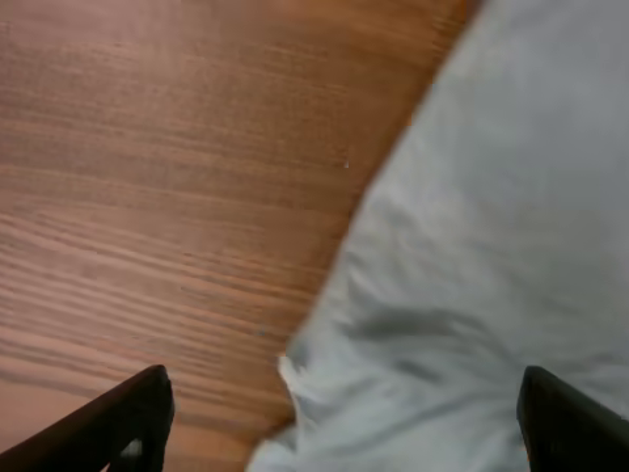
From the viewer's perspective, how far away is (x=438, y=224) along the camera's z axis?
0.23 metres

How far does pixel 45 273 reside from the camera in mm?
241

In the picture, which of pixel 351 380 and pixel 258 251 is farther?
pixel 351 380

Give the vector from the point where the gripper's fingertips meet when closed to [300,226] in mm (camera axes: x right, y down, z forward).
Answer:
(-14, -39, 136)

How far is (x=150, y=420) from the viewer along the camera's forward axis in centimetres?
8.8

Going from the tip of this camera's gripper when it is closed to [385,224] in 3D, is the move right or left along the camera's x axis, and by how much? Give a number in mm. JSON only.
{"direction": "right", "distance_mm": 32}

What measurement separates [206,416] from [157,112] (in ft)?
0.60

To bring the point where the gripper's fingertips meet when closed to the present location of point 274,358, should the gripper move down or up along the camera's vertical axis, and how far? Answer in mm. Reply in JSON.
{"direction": "down", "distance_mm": 40}

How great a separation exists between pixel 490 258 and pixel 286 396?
151mm

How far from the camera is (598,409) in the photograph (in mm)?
68

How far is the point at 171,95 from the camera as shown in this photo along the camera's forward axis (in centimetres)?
21.0

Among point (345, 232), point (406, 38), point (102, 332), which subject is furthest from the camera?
point (102, 332)

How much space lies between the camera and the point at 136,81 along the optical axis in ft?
0.68

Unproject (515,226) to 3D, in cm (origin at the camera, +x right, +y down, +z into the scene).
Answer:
(11.3, -0.6, 23.0)

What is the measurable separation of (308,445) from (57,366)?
0.529 feet

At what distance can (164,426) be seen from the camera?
0.311 ft

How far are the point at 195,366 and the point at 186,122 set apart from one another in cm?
14.2

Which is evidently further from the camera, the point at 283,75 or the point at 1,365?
the point at 1,365

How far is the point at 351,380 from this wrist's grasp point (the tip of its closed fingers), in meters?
0.18

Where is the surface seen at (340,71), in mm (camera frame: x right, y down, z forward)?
(13, -79, 205)

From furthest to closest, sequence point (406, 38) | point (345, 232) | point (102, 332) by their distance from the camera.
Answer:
point (102, 332)
point (345, 232)
point (406, 38)

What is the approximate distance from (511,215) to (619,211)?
0.208ft

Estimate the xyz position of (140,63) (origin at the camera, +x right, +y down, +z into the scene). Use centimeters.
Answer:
(-8.1, -8.1, 20.5)

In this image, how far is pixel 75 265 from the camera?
0.785ft

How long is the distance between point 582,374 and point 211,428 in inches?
9.55

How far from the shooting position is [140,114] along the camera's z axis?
21.3 cm

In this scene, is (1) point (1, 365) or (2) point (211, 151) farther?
(1) point (1, 365)
